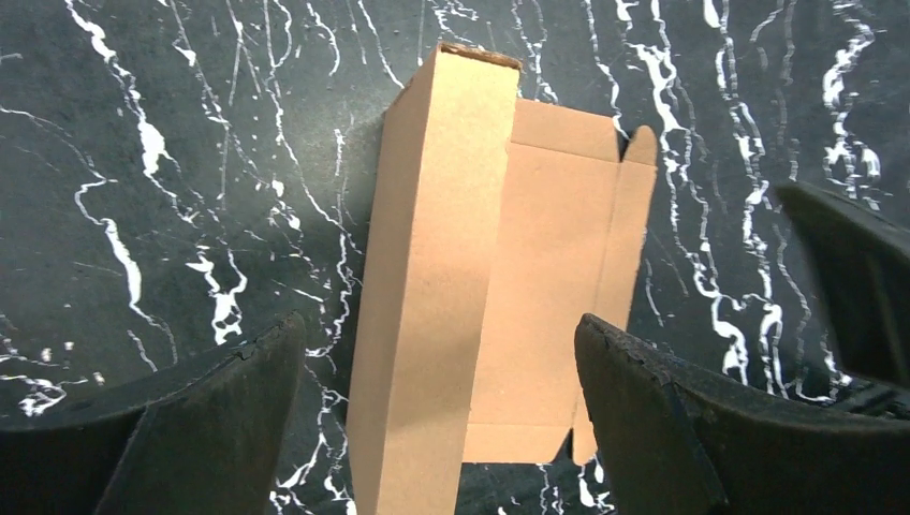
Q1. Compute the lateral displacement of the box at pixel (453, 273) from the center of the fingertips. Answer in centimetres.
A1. right 0.5

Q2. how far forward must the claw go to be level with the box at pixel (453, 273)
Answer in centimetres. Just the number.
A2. 1.9

